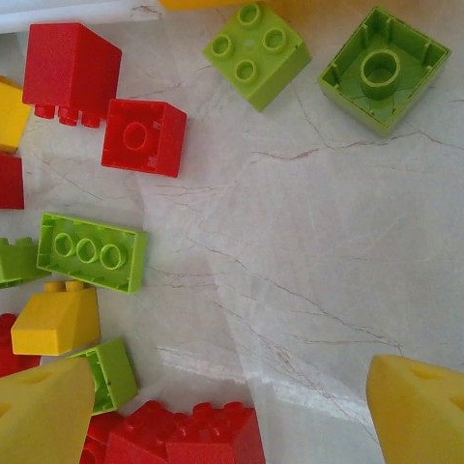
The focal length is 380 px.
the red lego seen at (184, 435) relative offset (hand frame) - left 18 mm, then down 78 mm, then forward 40 mm
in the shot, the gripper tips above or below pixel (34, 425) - above
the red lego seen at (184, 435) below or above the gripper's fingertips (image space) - below
